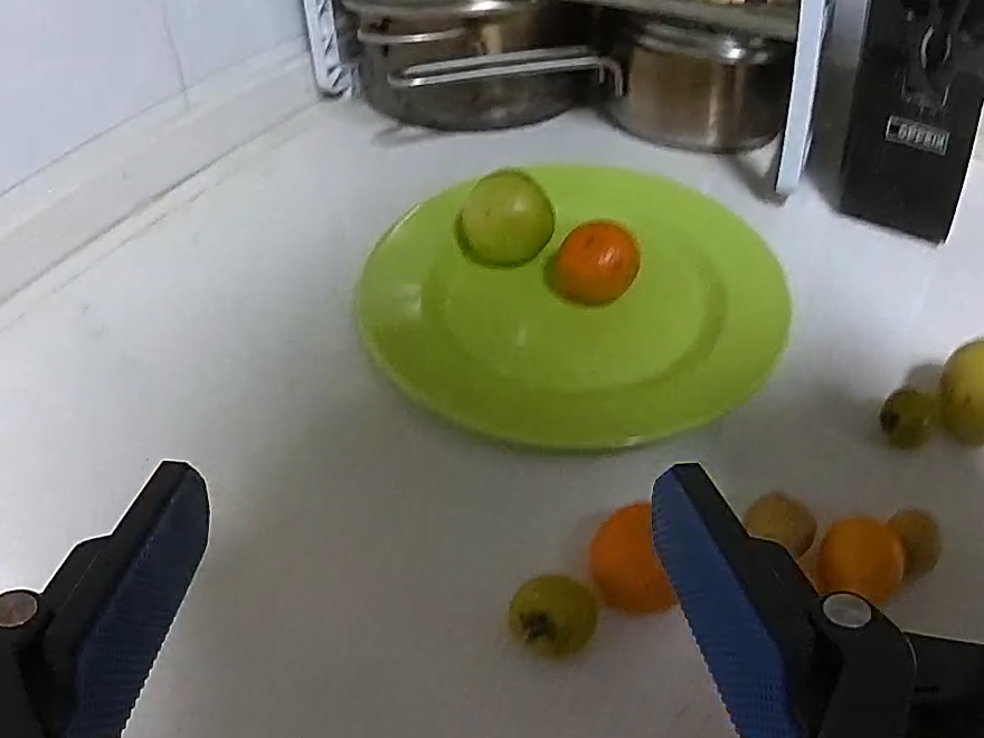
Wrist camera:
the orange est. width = 1.8in
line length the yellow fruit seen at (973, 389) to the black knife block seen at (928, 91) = 7.9in
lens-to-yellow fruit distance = 9.2in
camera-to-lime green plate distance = 11.7in
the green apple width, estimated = 2.1in
